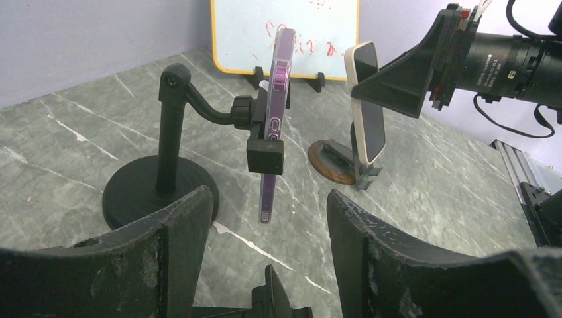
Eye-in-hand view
**Question:** Where along the depth axis is the cream phone located at (368, 112), counting from the camera, in cm? Just the number.
**Answer:** 36.4

**Question:** Tell me the distance from the viewpoint to the black gooseneck stand located at (162, 192). I need it in cm. Just the number.
**Answer:** 28.3

**Question:** Tell me which of the purple-cased phone located at (275, 99) and the small grey stand located at (361, 175) is more distant from the lens.
**Answer:** small grey stand

**Question:** When you look at this photo, can you tell me which of the two, the surface at (302, 152) or the surface at (173, 112), is positioned farther away from the camera that took it?
**Answer:** surface at (302, 152)

**Question:** Depth reading at the surface at (14, 36), in cm? Just the number.
**Answer:** 31.1

